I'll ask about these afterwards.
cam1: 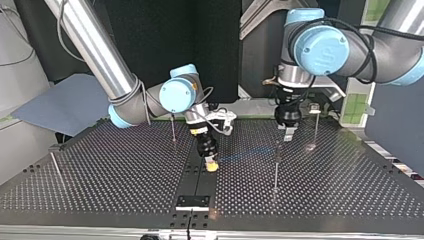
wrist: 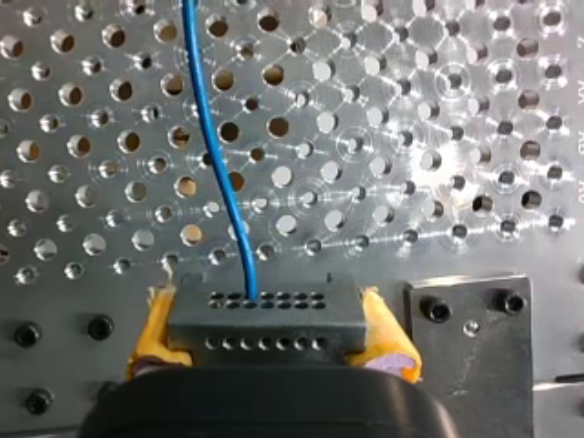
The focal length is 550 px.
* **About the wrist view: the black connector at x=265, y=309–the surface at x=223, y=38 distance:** 13.6cm.
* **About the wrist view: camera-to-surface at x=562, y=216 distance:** 23.5cm.
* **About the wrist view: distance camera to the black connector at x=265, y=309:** 11.5cm.
